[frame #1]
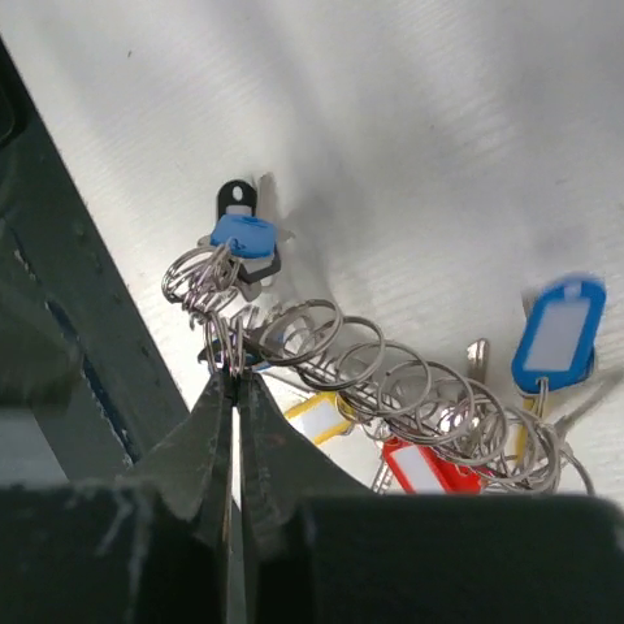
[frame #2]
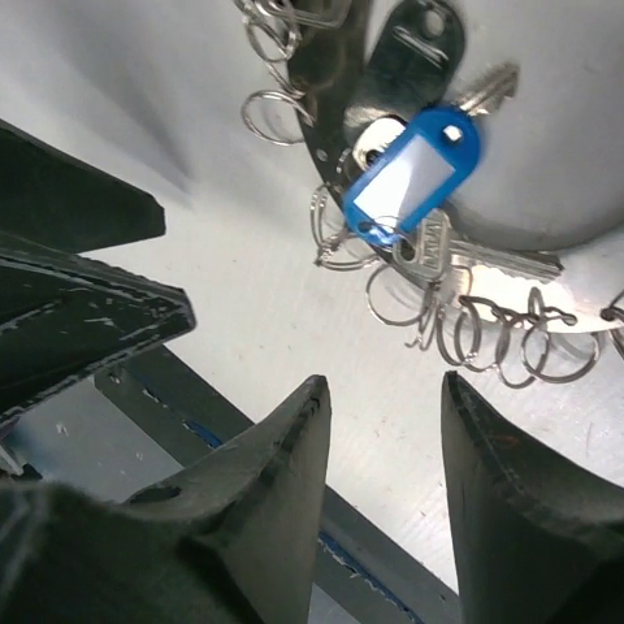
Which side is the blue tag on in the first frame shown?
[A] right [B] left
[A]
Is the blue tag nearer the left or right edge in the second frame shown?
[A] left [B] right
[B]
